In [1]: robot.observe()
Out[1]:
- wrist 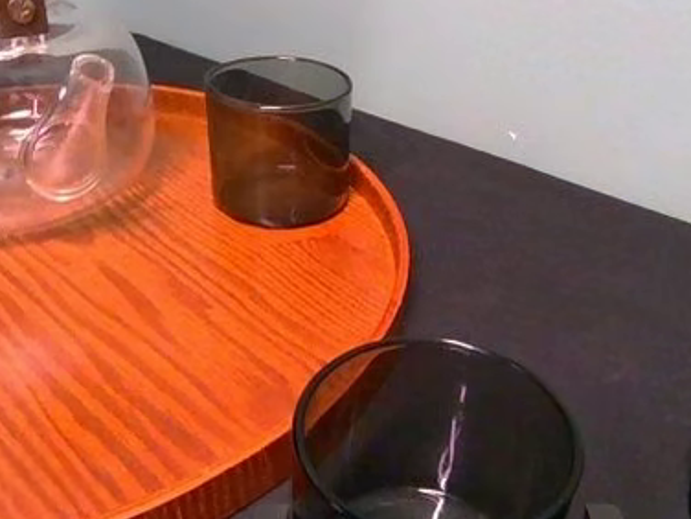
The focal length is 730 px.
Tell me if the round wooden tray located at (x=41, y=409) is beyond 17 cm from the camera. yes
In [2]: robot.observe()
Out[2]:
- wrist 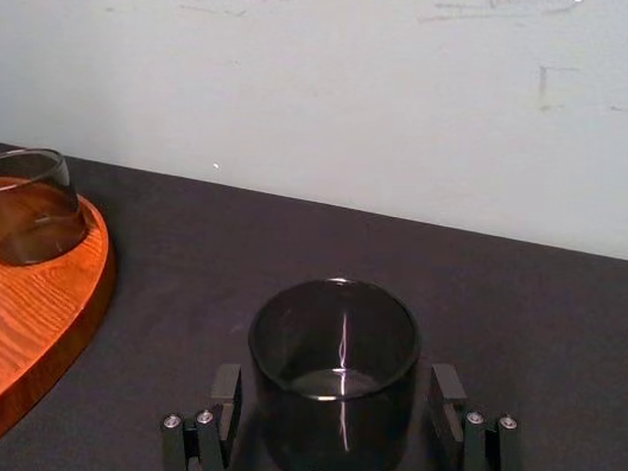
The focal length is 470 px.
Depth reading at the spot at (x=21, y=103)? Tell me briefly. Estimated at 50.9 cm.
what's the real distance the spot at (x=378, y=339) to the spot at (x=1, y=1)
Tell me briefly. approx 48.9 cm
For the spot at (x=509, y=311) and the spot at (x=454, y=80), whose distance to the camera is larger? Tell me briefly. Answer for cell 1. That would be the spot at (x=454, y=80).
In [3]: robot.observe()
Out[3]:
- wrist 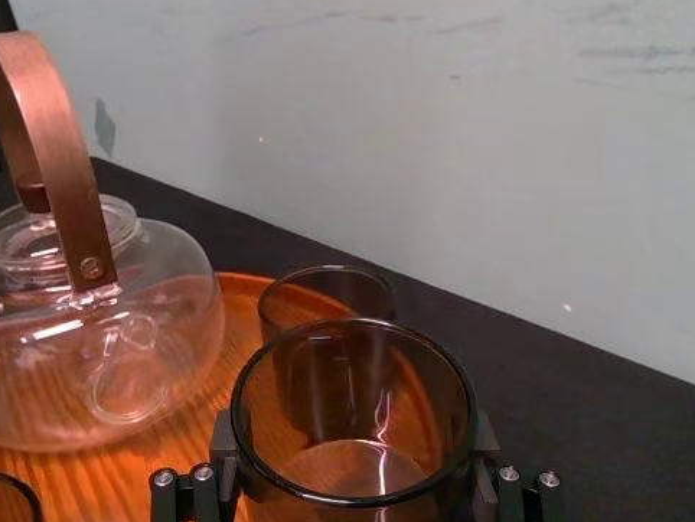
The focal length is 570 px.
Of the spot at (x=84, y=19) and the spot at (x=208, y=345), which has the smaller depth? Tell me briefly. The closer one is the spot at (x=208, y=345).
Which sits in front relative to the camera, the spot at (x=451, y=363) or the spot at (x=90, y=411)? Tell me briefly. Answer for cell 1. Going with the spot at (x=451, y=363).
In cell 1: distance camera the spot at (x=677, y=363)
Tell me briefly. Estimated at 27.8 cm.
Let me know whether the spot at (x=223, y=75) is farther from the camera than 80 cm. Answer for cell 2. no
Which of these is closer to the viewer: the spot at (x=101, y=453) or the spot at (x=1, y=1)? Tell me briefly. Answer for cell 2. The spot at (x=101, y=453), by the look of it.
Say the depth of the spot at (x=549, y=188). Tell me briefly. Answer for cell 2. Close to 32.1 cm.
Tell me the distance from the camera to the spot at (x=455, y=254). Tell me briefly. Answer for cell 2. Close to 33.1 cm.
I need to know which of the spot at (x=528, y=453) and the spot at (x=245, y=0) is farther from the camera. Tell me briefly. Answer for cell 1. The spot at (x=245, y=0) is the more distant one.
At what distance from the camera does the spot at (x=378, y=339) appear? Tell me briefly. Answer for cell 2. Around 19.9 cm.
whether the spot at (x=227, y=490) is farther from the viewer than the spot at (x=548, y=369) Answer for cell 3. no
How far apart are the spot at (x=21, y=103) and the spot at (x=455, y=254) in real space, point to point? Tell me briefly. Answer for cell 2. Approximately 48.1 cm.
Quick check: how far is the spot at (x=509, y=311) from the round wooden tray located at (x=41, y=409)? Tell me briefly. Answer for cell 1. Straight line: 18.2 cm.
